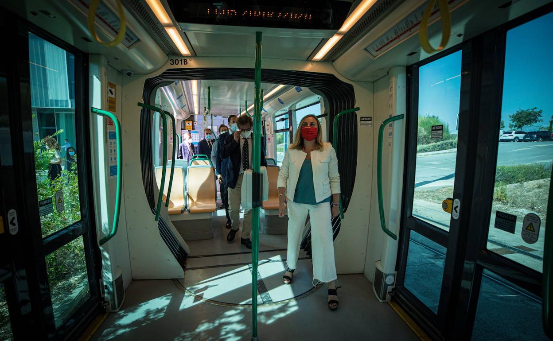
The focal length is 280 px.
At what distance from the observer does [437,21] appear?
1623 mm

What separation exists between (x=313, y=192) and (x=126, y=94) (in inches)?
84.3

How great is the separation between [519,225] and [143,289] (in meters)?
3.29

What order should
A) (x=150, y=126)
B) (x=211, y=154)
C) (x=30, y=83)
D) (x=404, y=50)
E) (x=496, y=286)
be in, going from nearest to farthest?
(x=30, y=83)
(x=404, y=50)
(x=496, y=286)
(x=150, y=126)
(x=211, y=154)

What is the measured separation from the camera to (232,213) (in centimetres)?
424

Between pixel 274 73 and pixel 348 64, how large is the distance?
0.80 m

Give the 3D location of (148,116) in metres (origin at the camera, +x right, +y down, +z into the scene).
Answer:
(-1.45, -0.62, 3.17)

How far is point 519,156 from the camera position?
171 cm

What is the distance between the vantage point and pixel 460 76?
207 cm

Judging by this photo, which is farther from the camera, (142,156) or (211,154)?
(211,154)

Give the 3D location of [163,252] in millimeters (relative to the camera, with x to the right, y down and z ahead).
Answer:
(-1266, 918, 3139)

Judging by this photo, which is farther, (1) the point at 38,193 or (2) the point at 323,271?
(2) the point at 323,271

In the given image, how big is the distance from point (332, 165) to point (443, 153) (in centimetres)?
94

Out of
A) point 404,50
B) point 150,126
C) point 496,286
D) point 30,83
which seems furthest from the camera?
point 150,126

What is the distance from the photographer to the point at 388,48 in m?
2.12

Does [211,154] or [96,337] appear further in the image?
[211,154]

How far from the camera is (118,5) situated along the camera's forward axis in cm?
118

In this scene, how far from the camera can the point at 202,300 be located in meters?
2.79

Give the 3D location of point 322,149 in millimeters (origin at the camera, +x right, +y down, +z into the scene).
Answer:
(445, -206, 2684)

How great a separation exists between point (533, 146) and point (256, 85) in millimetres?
1724

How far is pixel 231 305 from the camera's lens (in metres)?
2.71

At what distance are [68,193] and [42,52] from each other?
106 cm

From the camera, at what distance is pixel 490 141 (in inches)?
72.4
